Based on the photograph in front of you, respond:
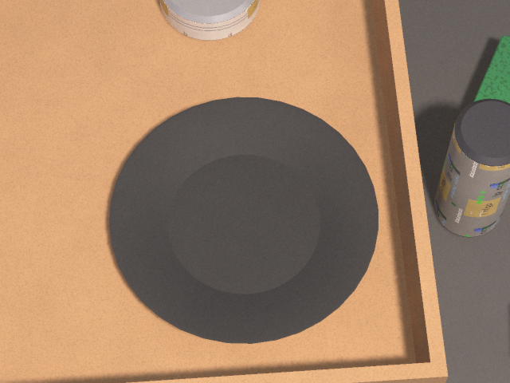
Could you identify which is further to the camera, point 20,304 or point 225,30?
point 225,30

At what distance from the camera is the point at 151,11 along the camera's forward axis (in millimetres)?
1150

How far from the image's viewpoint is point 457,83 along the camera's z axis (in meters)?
1.122

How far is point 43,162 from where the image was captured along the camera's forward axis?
1.090 m

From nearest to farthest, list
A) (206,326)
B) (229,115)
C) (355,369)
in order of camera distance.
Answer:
(355,369) < (206,326) < (229,115)

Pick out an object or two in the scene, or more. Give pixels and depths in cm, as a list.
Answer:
- plate (244, 220): 106.4 cm

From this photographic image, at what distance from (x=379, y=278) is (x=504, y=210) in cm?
11.7

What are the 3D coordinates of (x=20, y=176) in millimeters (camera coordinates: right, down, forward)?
(-186, -12, 1085)

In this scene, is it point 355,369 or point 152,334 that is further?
point 152,334

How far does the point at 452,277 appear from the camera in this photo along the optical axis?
1050 mm

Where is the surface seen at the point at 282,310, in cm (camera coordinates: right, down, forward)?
(2.1, 8.9, 102.3)

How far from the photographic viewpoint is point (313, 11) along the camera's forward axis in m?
1.149

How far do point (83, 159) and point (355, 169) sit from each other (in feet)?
0.714

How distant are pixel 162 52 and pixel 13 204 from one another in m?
0.178

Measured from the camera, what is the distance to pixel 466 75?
3.692 ft

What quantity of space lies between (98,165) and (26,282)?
0.112 m

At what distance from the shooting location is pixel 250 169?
108.2 cm

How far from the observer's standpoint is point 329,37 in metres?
1.138
